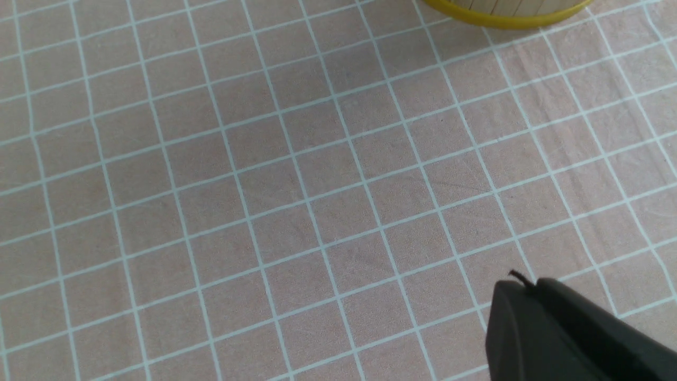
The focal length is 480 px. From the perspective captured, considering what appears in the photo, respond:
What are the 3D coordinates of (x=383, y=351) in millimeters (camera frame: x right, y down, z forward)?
(30, 111, 344)

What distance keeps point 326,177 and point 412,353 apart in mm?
148

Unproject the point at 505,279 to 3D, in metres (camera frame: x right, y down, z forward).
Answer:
(0.124, 0.062, 0.361)

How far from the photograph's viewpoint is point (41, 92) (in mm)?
398

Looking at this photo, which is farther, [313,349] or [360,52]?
[360,52]

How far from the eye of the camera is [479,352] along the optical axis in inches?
13.59

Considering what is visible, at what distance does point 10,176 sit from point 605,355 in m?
0.42

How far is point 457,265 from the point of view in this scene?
36.3 cm

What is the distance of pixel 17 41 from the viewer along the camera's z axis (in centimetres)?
41.1

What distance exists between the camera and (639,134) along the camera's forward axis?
1.309ft

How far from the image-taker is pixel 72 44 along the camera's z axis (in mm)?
412

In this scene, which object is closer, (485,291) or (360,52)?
(485,291)

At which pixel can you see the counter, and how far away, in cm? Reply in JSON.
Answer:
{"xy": [264, 211], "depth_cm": 37.2}

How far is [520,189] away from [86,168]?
0.34m

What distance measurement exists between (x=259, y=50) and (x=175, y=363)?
260 millimetres

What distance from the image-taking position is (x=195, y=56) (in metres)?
0.41

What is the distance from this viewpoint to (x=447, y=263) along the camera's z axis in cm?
36.4
